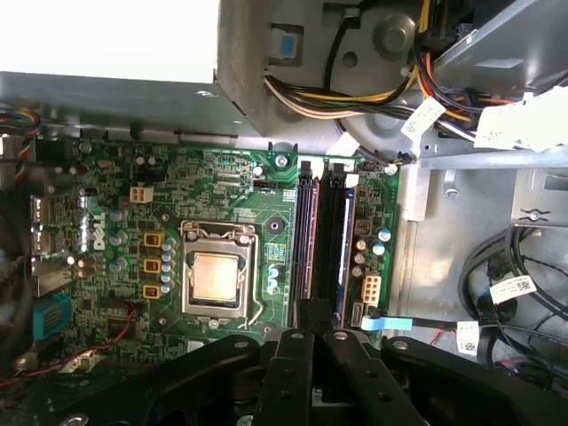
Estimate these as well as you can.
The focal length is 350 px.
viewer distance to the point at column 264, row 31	19.3 centimeters
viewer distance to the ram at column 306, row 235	22.8 centimeters
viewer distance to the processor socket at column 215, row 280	23.7 centimeters
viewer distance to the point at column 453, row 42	16.3 centimeters
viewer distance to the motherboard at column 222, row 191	23.5 centimeters
